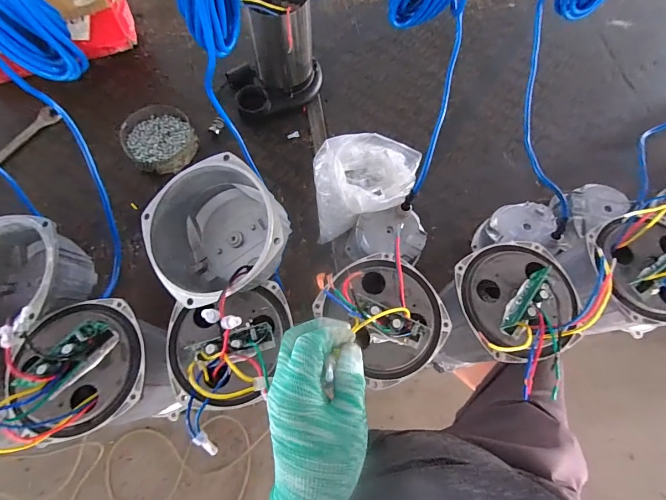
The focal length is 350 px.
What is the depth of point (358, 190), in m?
0.53
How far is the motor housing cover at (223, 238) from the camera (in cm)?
37.1
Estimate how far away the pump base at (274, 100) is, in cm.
76.6
